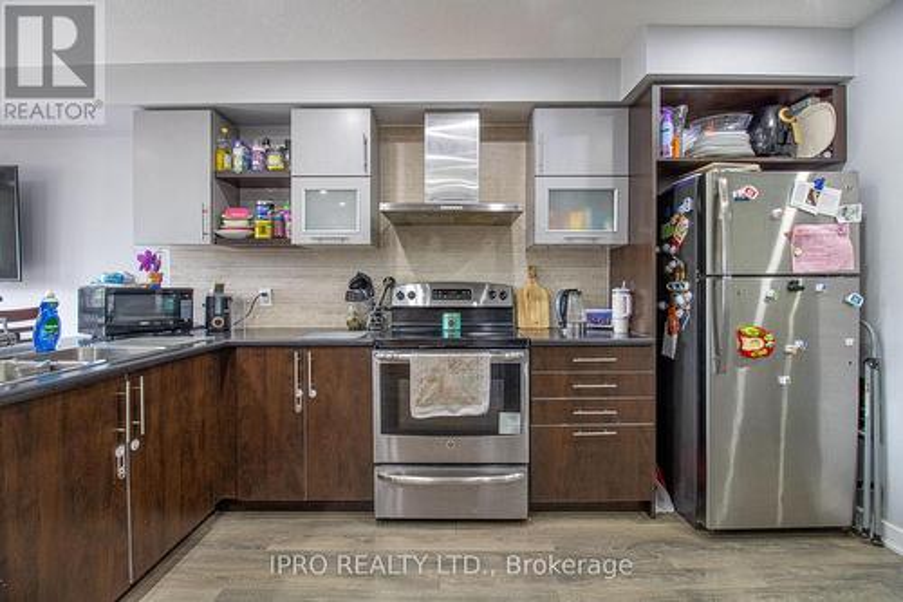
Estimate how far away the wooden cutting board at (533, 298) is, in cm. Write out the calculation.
Opposite edges: (533, 266), (533, 330)
Real size ~ 40.4 cm
Size in pixels = 330 - 266 = 64 px
Focal length ~ 480 px
Distance from the camera = focal length * real size / size in pixels = 480 * 40.4 / 64 = 303.0 cm
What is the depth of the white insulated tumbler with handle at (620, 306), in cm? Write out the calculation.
Opposite edges: (622, 282), (622, 337)
Real size ~ 29.2 cm
Size in pixels = 337 - 282 = 55 px
Distance from the camera = focal length * real size / size in pixels = 480 * 29.2 / 55 = 254.8 cm
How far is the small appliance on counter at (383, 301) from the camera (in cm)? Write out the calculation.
Opposite edges: (385, 276), (377, 333)
Real size ~ 34.3 cm
Size in pixels = sqrt((385 - 377)**2 + (333 - 276)**2) = 58 px
Distance from the camera = focal length * real size / size in pixels = 480 * 34.3 / 58 = 283.9 cm
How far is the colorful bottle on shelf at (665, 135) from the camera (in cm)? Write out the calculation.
Opposite edges: (666, 106), (666, 158)
Real size ~ 26.3 cm
Size in pixels = 158 - 106 = 52 px
Distance from the camera = focal length * real size / size in pixels = 480 * 26.3 / 52 = 242.8 cm
